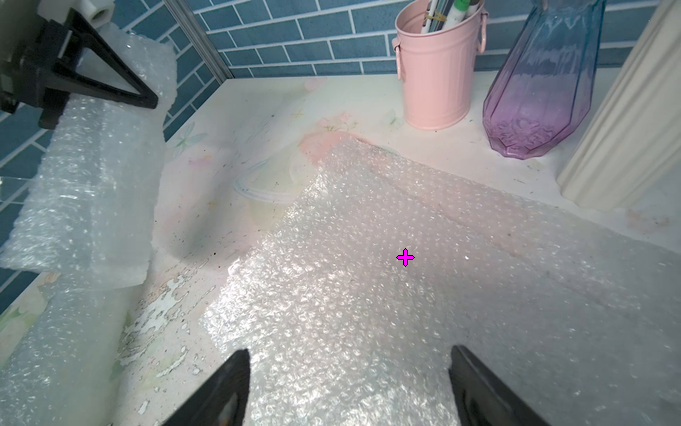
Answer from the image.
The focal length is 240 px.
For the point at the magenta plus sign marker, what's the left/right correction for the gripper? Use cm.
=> Right 6.4 cm.
